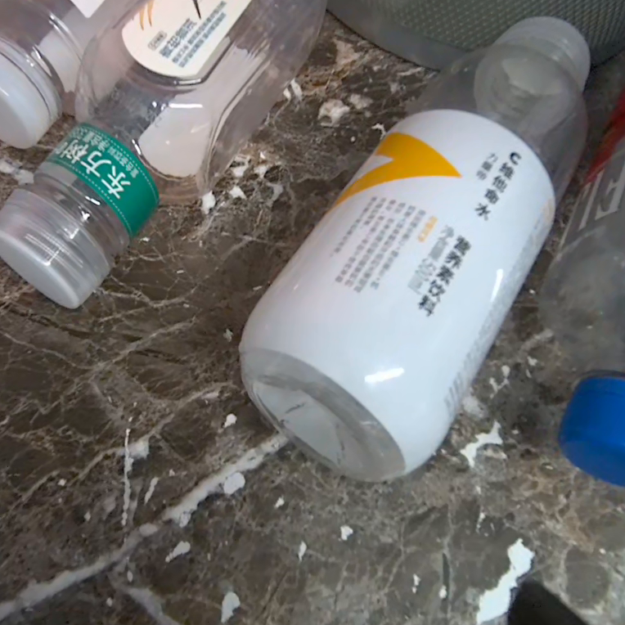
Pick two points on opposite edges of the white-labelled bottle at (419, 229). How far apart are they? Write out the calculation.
True span: about 6.1 cm
Opposite edges: (345, 188), (521, 286)
Apparent span = sqrt((521 - 345)^2 + (286 - 188)^2) = 201 px
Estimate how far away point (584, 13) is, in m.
0.235
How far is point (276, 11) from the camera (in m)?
0.211
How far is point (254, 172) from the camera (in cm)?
24.6
